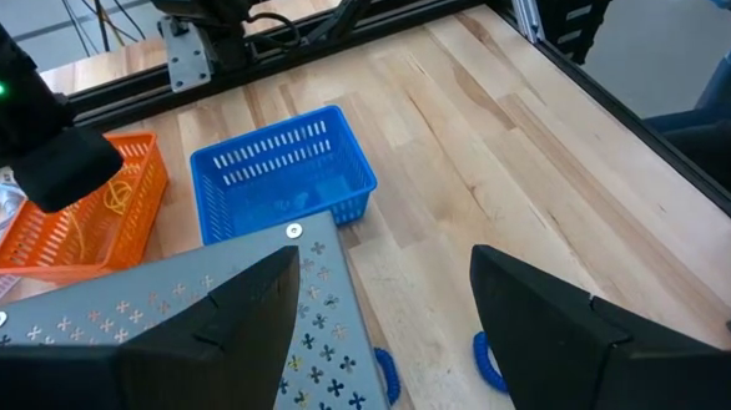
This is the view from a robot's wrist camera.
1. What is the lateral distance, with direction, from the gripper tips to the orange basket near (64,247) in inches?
left by 11.9
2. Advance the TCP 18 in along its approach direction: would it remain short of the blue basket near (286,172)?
No
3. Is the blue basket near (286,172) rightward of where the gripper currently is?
No
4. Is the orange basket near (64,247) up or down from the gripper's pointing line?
down
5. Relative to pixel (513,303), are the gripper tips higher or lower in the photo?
Higher
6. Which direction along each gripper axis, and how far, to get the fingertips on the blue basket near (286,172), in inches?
left by 3.2; down by 2.9; forward by 12.3
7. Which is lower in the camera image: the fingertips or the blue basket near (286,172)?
The fingertips
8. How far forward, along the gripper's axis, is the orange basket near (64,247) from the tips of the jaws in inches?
10.4
